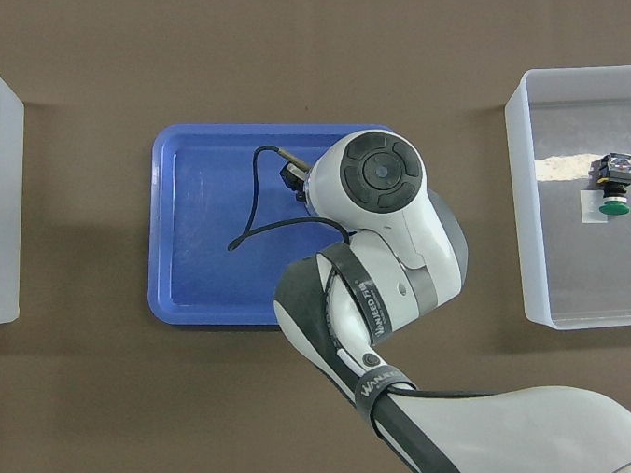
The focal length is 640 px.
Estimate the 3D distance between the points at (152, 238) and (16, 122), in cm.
24.2
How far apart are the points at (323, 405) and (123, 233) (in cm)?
35.8
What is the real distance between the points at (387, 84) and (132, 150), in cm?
37.3
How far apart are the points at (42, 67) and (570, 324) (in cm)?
81.1
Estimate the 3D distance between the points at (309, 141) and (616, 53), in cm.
46.6
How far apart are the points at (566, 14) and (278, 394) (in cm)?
67.8
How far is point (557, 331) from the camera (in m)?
0.862
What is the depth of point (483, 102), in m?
0.905
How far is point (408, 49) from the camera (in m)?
0.922
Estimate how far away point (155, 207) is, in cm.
85.5
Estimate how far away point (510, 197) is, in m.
0.887
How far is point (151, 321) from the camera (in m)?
0.858
